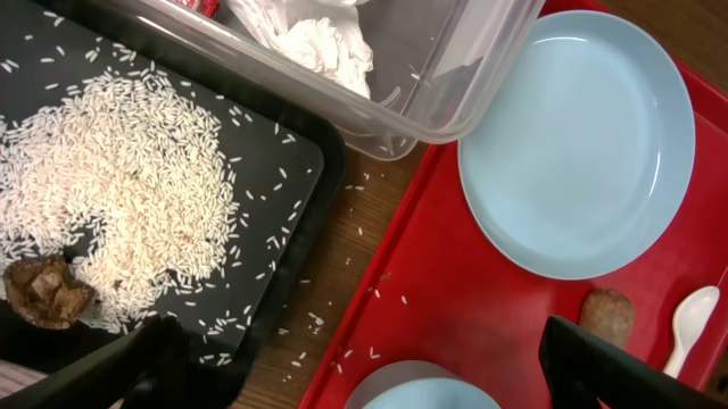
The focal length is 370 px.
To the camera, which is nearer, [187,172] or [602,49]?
[187,172]

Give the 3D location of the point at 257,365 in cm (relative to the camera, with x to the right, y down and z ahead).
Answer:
(-7.3, 10.9, 25.0)

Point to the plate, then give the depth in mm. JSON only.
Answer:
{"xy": [575, 136], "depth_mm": 273}

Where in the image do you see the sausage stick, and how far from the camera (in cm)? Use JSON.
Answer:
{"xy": [609, 311], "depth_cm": 26.8}

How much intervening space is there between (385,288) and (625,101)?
0.744 feet

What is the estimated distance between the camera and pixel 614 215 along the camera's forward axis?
0.281 metres

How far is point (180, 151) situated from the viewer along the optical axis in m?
0.228

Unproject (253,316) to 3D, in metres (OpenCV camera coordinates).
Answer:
(-0.074, 0.074, 0.244)

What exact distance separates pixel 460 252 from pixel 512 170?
0.231ft

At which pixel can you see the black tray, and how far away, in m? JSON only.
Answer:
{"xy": [324, 203], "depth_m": 0.243}

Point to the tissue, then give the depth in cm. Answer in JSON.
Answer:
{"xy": [312, 41], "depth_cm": 21.7}

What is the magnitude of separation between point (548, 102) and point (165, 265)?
0.934 ft

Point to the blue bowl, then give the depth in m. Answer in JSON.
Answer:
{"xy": [422, 389], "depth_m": 0.225}

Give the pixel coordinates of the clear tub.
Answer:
(455, 102)

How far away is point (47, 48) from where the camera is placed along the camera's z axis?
21.2cm

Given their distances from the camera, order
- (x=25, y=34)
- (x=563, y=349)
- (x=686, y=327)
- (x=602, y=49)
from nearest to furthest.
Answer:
(x=563, y=349), (x=25, y=34), (x=602, y=49), (x=686, y=327)

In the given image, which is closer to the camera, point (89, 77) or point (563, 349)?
point (563, 349)

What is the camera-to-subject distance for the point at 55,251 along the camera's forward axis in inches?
8.67

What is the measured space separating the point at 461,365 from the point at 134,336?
0.249 meters

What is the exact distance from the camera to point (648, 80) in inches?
10.43

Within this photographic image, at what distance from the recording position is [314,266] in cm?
25.2

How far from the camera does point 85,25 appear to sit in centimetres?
21.2

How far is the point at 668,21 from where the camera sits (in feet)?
0.931
